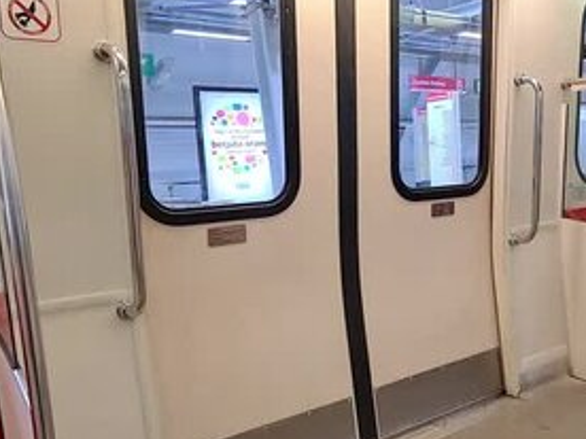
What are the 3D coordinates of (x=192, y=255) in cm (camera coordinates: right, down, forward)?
(-36, 14, 249)

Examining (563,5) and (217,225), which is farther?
(563,5)

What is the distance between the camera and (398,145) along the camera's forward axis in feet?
9.68

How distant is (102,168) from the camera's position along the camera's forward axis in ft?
7.12

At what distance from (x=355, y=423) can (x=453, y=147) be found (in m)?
1.43

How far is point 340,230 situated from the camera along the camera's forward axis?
2.83m

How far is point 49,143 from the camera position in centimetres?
209

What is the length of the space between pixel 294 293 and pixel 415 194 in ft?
2.52

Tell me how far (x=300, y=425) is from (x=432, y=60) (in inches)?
70.9

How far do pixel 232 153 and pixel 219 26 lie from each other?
49cm

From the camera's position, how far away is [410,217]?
3.03m

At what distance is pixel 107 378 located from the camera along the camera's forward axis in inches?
87.9

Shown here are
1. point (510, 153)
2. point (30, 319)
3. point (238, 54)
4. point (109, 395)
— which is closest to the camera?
point (30, 319)

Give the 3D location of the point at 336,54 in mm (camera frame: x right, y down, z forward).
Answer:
(191, -677, 2715)

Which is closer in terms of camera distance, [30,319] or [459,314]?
[30,319]

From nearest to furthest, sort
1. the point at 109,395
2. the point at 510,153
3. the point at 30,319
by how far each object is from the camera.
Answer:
the point at 30,319
the point at 109,395
the point at 510,153

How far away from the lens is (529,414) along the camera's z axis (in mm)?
3048

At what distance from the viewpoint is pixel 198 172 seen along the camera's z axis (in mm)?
2567

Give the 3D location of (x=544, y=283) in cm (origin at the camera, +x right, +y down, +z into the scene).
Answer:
(140, 35, 343)

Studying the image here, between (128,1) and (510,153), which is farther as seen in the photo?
(510,153)

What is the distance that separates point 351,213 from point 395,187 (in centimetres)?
27

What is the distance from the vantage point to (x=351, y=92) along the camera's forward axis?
2.77 metres

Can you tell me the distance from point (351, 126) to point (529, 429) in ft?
5.36
